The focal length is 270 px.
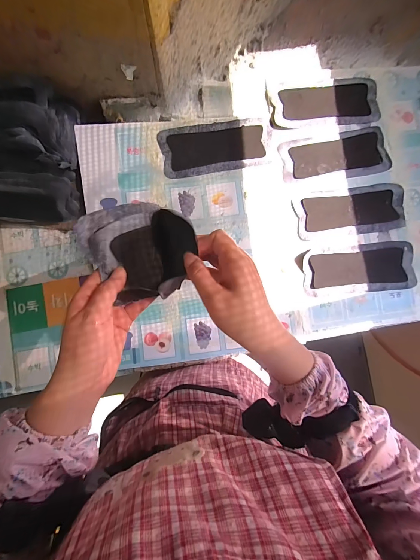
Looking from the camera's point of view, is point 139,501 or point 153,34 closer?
point 139,501

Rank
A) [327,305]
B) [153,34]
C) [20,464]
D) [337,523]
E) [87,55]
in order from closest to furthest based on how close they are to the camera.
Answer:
[337,523], [20,464], [153,34], [87,55], [327,305]

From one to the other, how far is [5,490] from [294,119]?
2.193 ft

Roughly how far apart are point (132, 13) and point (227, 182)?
0.28m

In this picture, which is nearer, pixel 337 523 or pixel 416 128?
pixel 337 523

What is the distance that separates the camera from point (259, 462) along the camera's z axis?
20.6cm

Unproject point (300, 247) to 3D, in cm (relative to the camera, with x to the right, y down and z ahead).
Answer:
(17.7, -6.5, 53.2)

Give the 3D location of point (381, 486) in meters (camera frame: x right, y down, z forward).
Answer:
(0.154, 0.185, 0.248)

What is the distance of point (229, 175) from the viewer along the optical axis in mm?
535

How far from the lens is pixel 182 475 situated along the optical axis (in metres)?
0.20

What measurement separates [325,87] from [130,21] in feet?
1.28

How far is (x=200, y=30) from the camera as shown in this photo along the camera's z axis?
428 mm

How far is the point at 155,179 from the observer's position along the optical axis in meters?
0.53

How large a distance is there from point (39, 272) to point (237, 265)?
0.46 metres

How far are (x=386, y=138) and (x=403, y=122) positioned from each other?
46 mm

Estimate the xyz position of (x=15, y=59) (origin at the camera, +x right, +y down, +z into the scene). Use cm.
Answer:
(-32.5, -36.7, 43.8)

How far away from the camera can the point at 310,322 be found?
53.2 centimetres

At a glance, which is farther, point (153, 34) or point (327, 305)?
point (327, 305)

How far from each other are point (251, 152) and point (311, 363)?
1.431ft

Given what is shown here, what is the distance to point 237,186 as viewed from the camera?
0.54 metres

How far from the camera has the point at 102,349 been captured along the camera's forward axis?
0.24 m

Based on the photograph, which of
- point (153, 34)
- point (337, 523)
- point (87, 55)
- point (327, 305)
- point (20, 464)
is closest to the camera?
point (337, 523)

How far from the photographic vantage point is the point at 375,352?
1.21 m
